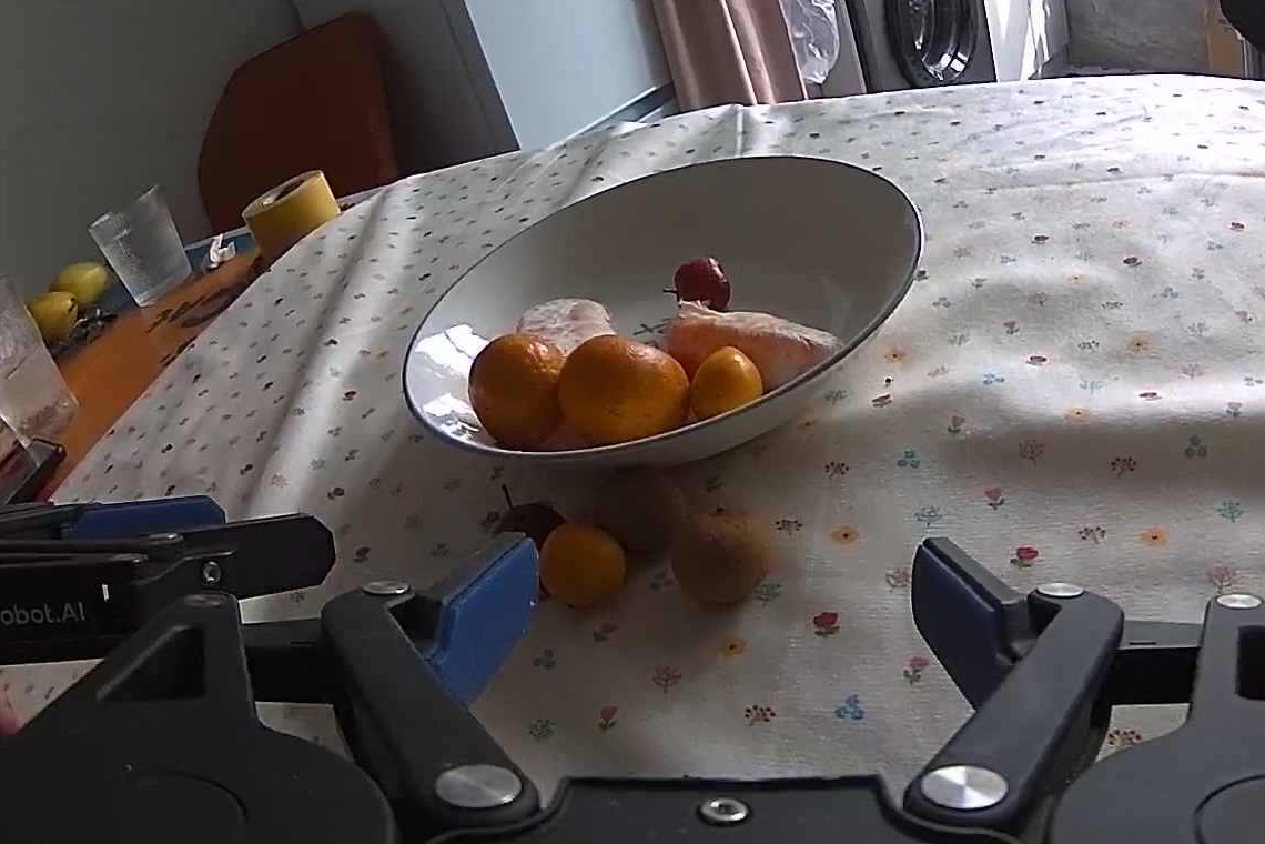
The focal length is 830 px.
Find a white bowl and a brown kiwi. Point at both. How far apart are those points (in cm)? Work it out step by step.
White bowl: pixel (812, 240), depth ≈ 34.4 cm
Brown kiwi: pixel (720, 556), depth ≈ 21.3 cm
Difference across the image ≈ 10.7 cm
Depth difference = 34.4 - 21.3 = 13.1 cm
Straight-line distance = √(difference across the image² + depth difference²) = √(10.7² + 13.1²) = 16.9 cm
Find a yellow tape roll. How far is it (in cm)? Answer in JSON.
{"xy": [295, 206], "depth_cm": 60.0}
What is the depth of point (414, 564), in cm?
26.7
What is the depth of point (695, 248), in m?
0.378
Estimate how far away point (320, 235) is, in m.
0.581
